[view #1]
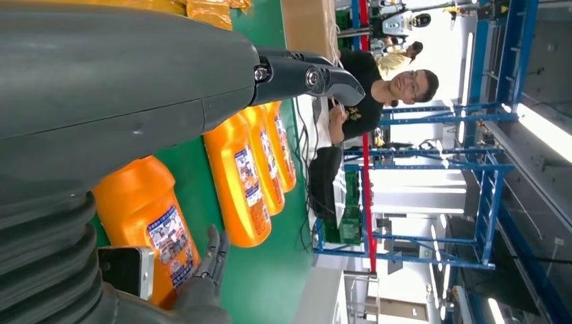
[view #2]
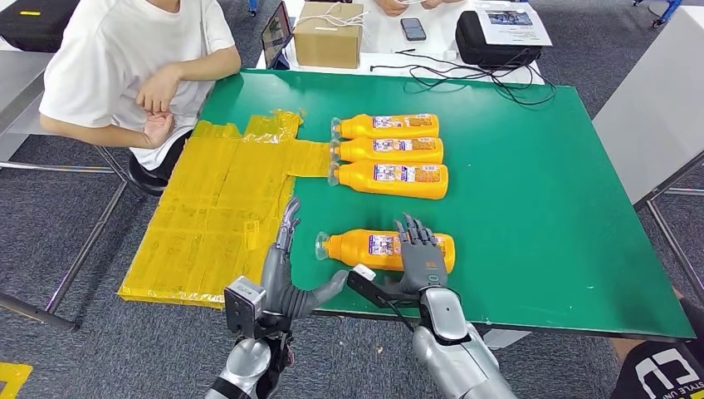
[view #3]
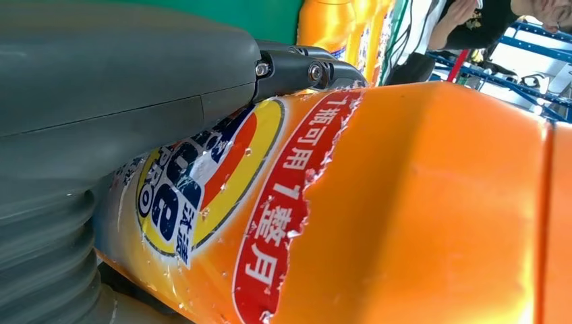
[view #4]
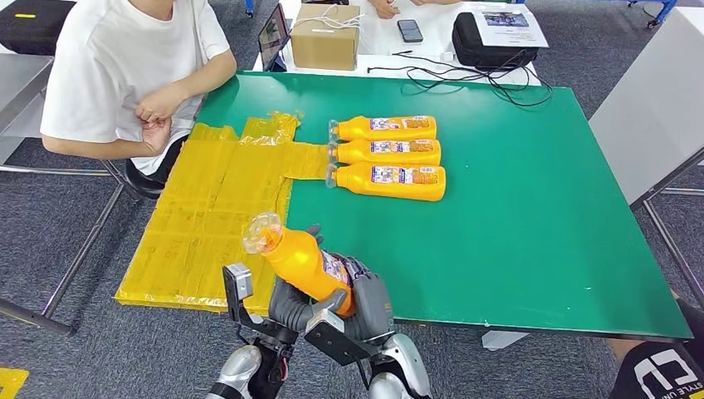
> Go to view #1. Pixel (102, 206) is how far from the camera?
About 27.5 cm from the camera.
